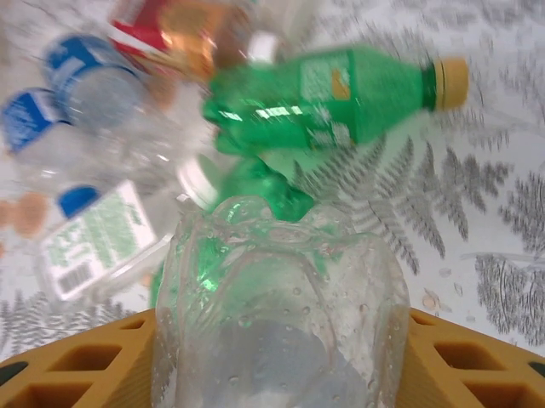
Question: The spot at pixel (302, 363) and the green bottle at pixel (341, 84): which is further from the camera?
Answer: the green bottle at pixel (341, 84)

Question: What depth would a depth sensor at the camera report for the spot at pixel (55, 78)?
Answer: 26cm

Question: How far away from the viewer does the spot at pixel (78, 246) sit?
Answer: 25cm

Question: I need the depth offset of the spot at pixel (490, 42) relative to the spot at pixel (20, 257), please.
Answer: -9cm

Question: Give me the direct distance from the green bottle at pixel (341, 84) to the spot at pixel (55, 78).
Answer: 22cm

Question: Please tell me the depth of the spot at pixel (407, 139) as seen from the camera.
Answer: 23cm

